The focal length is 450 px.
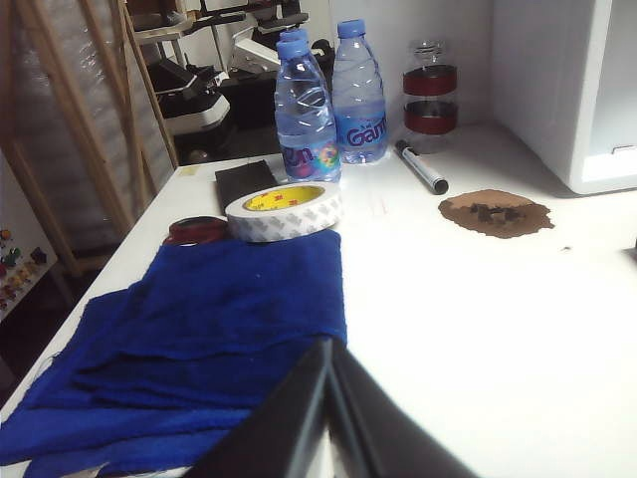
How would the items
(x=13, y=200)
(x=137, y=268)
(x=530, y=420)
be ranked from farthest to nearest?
1. (x=13, y=200)
2. (x=137, y=268)
3. (x=530, y=420)

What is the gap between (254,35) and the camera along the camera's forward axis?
12.563 feet

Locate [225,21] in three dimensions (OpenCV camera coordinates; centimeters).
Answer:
(-77.5, -166.4, 344.9)

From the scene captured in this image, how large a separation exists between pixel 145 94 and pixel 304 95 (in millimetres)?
2066

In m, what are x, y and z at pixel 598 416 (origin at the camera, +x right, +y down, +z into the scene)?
(0.150, 0.098, 0.251)

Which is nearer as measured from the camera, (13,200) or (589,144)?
(589,144)

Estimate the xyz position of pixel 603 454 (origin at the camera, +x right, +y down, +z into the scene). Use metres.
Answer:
(0.143, 0.111, 0.234)

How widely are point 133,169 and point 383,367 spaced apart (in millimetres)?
2004

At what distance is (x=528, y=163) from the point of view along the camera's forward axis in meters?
0.508

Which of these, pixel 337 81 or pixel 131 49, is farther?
pixel 131 49

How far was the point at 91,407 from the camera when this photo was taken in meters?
0.301

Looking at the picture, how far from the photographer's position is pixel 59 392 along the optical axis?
31.1 centimetres

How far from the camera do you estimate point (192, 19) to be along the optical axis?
3.412 meters

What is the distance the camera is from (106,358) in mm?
314

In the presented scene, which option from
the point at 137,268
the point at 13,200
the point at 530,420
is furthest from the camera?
the point at 13,200

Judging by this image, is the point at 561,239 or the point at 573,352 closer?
the point at 573,352

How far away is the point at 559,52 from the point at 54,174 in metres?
1.869

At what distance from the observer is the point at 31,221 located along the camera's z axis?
1.685 meters

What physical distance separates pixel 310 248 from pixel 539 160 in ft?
0.966

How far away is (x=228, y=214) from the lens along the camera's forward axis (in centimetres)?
43.9

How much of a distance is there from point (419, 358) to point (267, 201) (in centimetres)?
23.9

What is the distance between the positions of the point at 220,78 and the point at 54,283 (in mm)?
2281

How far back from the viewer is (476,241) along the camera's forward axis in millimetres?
400
